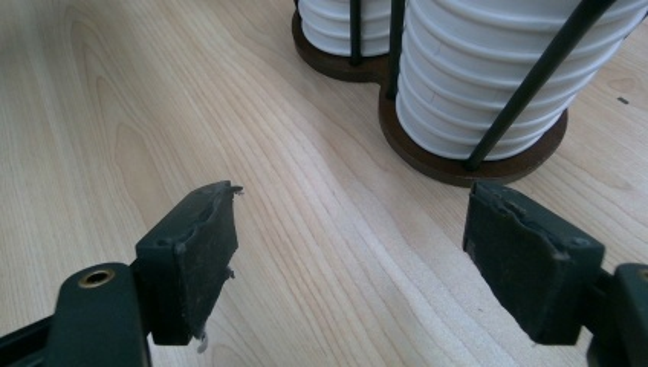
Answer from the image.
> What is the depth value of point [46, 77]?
11 inches
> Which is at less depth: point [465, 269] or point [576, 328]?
point [576, 328]
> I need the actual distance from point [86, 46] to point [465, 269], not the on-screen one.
13 inches
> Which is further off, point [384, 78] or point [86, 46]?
point [86, 46]
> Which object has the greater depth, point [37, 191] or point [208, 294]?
point [37, 191]
